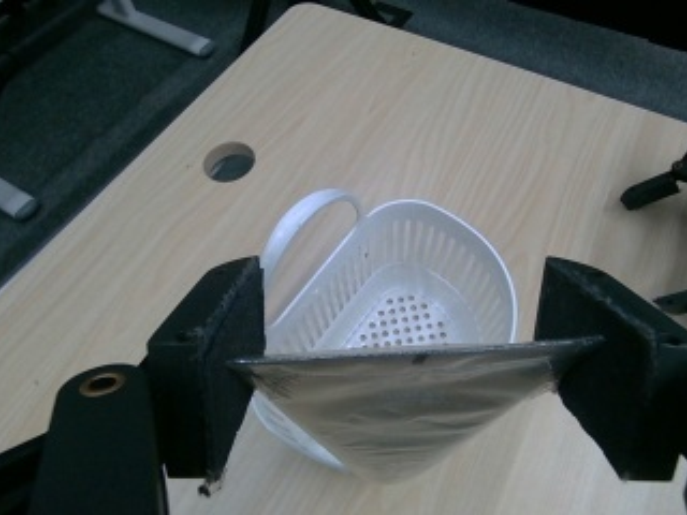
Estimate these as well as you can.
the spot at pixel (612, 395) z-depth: 3 inches.
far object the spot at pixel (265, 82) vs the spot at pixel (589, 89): The spot at pixel (589, 89).
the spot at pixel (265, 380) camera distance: 3 inches.
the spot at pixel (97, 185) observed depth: 51 inches.
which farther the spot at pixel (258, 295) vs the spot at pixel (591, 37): The spot at pixel (591, 37).
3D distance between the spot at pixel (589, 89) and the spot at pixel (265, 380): 58 inches.
